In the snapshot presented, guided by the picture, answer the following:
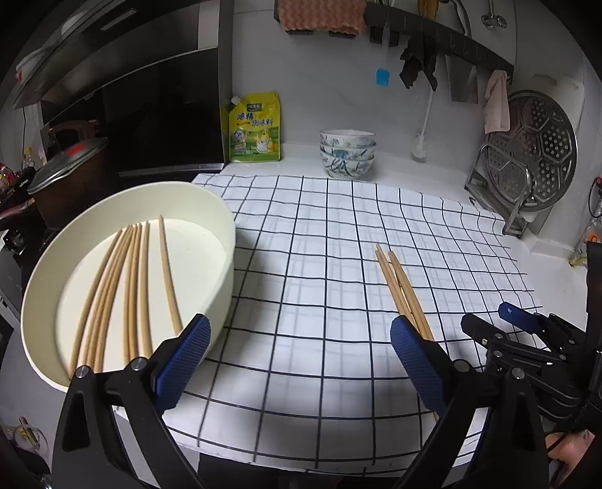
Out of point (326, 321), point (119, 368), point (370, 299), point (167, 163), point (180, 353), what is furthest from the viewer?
point (167, 163)

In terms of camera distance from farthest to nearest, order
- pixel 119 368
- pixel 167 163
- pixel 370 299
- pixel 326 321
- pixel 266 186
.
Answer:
pixel 167 163
pixel 266 186
pixel 370 299
pixel 326 321
pixel 119 368

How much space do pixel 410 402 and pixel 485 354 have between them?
124 millimetres

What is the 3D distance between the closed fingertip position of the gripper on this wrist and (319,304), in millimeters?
116

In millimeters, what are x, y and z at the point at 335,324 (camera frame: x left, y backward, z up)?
(-36, -226, -73)

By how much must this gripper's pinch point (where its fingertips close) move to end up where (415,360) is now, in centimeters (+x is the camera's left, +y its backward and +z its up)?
(-4.8, 5.1, -1.0)

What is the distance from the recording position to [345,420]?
0.153 metres

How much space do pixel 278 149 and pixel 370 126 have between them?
0.763ft

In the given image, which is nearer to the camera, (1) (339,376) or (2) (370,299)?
(1) (339,376)

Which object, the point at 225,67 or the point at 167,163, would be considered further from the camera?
the point at 167,163

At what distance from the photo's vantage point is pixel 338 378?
18.3 centimetres

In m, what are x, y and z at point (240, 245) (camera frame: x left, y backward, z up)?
(0.082, -0.303, 0.009)

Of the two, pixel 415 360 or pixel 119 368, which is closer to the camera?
pixel 415 360

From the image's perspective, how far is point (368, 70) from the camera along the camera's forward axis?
0.388 metres

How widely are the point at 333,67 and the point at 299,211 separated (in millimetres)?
363

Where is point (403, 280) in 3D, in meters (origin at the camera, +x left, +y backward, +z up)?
(-0.128, -0.267, -0.035)

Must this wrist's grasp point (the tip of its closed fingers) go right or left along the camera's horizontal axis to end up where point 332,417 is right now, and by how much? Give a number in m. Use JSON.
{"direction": "right", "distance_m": 0.026}

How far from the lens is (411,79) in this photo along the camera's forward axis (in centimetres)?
32.9

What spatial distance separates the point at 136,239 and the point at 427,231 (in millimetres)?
458

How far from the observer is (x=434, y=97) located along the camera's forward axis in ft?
1.305

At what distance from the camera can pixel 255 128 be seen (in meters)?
0.488

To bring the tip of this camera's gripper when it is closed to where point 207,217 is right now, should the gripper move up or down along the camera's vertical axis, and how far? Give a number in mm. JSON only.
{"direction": "up", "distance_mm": 79}

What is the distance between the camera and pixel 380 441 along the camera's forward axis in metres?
0.136

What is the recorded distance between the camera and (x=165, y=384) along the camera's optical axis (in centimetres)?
6.1

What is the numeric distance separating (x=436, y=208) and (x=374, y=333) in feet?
1.015

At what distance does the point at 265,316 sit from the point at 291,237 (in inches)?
5.10

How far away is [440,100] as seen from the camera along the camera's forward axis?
399mm
